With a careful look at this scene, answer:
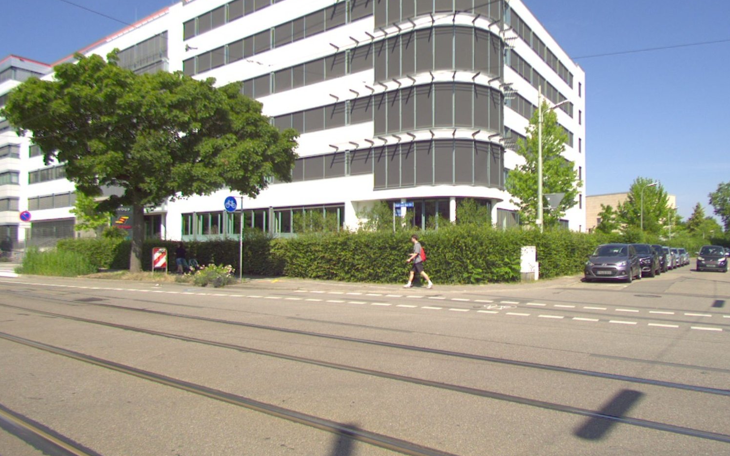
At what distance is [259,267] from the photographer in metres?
22.7

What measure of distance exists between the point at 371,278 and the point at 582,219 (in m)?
43.3

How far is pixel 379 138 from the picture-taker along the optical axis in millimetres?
28038

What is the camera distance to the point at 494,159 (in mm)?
27516

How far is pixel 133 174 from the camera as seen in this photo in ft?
68.5

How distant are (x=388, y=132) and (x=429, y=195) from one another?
4.54 metres

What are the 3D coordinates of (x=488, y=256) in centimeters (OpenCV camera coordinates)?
(453, 102, 1761)

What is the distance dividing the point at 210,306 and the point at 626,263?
1476 centimetres

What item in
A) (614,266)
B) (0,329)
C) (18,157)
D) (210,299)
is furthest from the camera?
(18,157)

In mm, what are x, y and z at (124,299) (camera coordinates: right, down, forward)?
(-6929, 2014, 14542)

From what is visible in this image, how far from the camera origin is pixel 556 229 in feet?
72.1

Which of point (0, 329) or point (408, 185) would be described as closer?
point (0, 329)

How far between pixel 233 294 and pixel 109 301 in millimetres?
3526

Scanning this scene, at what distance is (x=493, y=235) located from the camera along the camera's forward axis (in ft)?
59.5

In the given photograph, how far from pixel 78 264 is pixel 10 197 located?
4478cm

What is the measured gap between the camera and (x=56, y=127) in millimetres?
24739

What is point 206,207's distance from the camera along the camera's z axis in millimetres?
38894

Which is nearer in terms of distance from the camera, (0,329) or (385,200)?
(0,329)

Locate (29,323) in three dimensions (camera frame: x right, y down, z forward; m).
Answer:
(-6.56, 1.82, 9.96)

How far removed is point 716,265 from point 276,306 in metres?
27.4

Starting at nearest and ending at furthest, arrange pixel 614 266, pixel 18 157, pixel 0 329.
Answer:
pixel 0 329, pixel 614 266, pixel 18 157

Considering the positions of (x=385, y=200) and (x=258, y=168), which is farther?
(x=385, y=200)

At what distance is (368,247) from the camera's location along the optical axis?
18699mm
